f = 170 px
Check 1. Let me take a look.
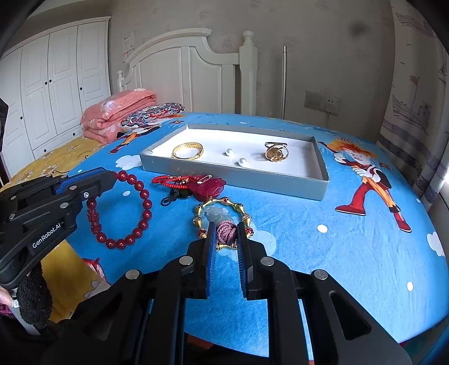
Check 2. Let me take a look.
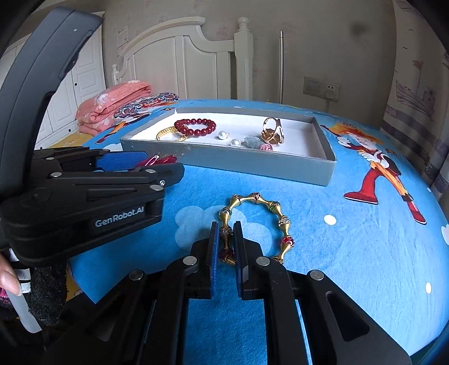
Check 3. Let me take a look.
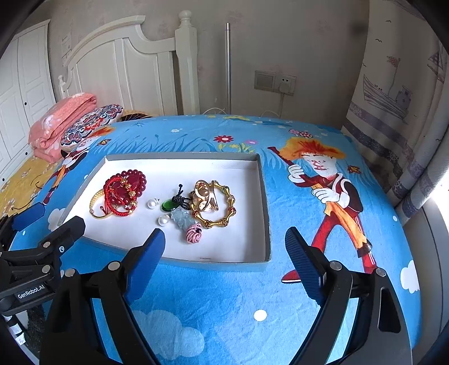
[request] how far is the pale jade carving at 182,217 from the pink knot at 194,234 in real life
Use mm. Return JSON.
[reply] {"value_mm": 30}
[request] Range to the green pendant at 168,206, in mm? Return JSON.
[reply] {"value_mm": 223}
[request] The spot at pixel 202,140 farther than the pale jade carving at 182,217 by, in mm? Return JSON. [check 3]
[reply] {"value_mm": 161}
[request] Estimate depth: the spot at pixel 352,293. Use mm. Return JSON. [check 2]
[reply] {"value_mm": 79}
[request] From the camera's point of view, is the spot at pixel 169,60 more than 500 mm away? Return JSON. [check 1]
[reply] {"value": true}
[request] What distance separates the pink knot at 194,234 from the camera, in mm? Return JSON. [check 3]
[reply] {"value_mm": 183}
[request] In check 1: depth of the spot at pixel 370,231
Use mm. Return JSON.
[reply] {"value_mm": 158}
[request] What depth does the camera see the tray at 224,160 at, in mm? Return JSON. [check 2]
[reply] {"value_mm": 192}
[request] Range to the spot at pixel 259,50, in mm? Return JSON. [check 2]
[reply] {"value_mm": 666}
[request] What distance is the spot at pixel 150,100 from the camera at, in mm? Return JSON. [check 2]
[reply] {"value_mm": 738}
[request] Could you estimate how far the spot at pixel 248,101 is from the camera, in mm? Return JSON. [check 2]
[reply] {"value_mm": 503}
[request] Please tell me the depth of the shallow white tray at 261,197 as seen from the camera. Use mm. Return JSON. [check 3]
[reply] {"value_mm": 220}
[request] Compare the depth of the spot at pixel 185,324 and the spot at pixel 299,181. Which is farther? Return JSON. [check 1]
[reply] {"value": "spot at pixel 299,181"}
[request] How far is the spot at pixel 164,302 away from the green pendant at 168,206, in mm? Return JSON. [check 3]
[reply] {"value_mm": 125}
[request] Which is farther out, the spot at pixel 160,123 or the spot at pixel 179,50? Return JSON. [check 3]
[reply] {"value": "spot at pixel 179,50"}
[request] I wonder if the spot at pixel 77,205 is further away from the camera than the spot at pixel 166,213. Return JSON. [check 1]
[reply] {"value": false}
